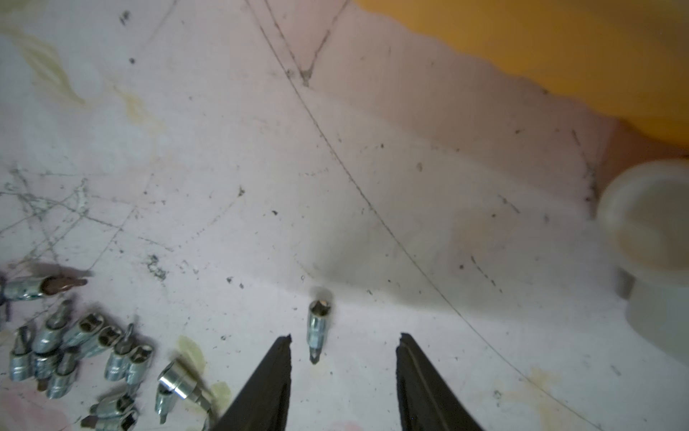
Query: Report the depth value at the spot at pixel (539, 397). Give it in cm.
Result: Approx. 11.6 cm
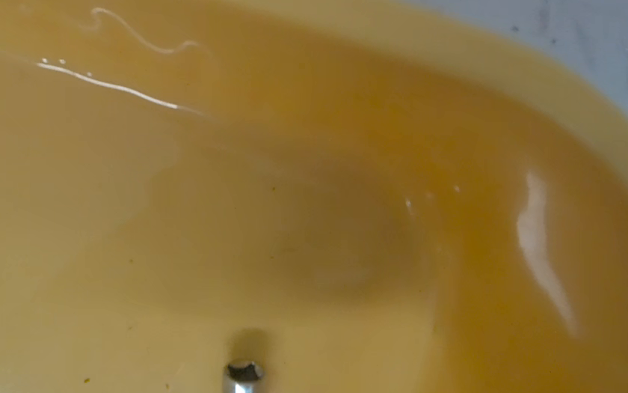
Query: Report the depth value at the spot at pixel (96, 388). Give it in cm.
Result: Approx. 11.9 cm
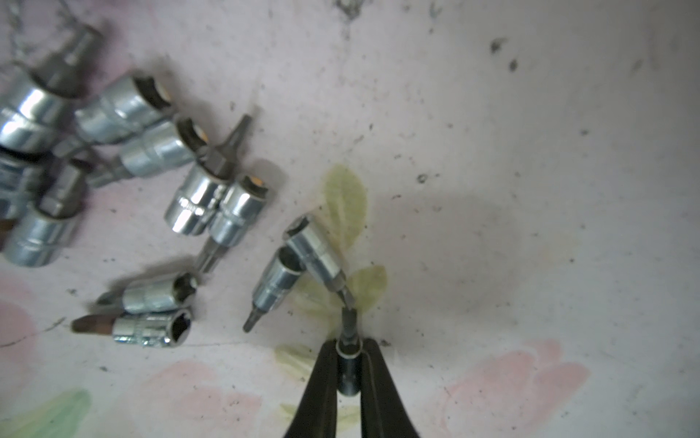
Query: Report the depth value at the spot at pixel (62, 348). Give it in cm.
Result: Approx. 9.5 cm
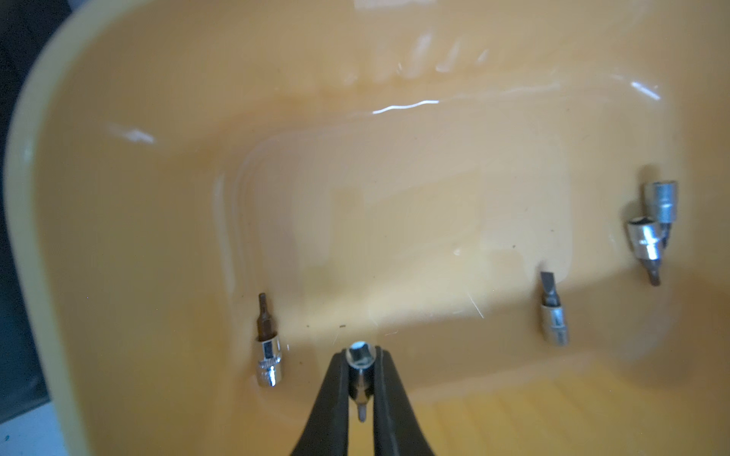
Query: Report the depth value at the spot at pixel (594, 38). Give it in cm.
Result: Approx. 9.7 cm
